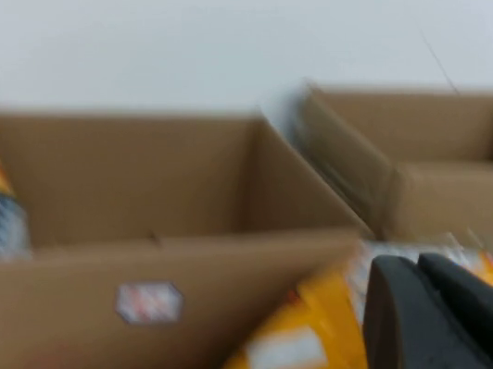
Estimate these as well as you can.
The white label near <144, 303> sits 35.3 cm from the camera.
